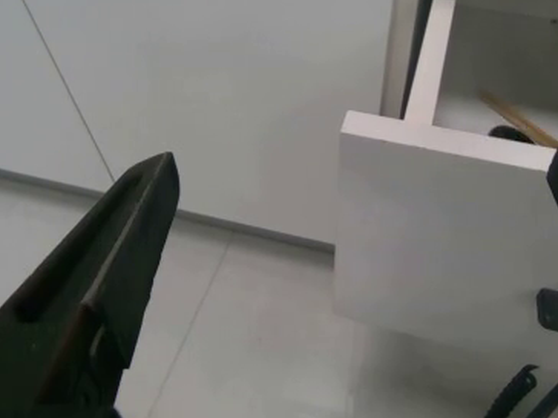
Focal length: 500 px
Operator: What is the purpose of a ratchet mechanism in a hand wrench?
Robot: It allows the wrench to turn a fastener in one direction while the handle swings back freely in the other.
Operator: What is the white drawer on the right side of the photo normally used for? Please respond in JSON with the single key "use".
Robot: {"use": "storing items"}
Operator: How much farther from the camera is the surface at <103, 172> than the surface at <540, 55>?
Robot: around 20.9 cm
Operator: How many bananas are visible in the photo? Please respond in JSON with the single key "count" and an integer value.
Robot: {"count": 0}
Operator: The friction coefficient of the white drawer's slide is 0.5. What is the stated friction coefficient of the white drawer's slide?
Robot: It is 0.5.
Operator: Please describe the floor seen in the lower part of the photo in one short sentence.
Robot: The floor is pale and smooth, with a thin seam line running across it.
